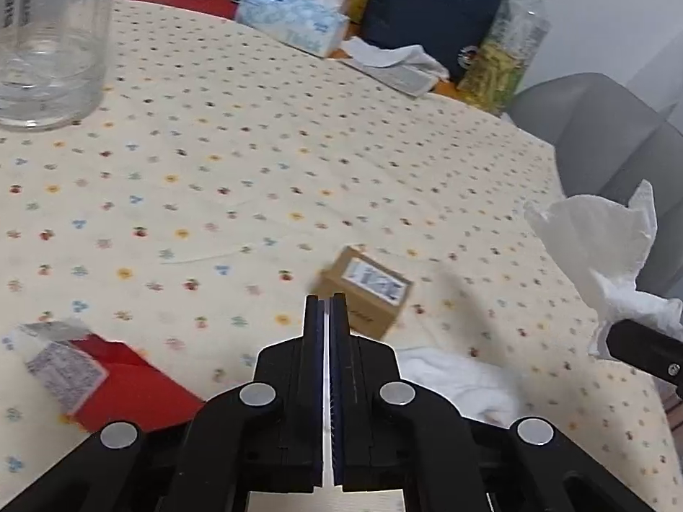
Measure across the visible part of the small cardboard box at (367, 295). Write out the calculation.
Real span ≈ 4.6 cm
Edge pixels: (327, 268), (397, 316)
Span in pixels = √((397 - 327)² + (316 - 268)²) = 85 px
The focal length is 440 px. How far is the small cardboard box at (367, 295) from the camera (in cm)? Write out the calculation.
Distance from the camera = focal length · real span / span in pixels = 440 · 4.6 / 85 = 23.8 cm
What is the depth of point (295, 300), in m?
0.247
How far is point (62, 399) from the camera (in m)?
0.153
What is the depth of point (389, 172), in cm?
39.7
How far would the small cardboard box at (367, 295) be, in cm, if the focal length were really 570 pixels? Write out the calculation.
Distance from the camera = focal length · real span / span in pixels = 570 · 4.6 / 85 = 30.8 cm
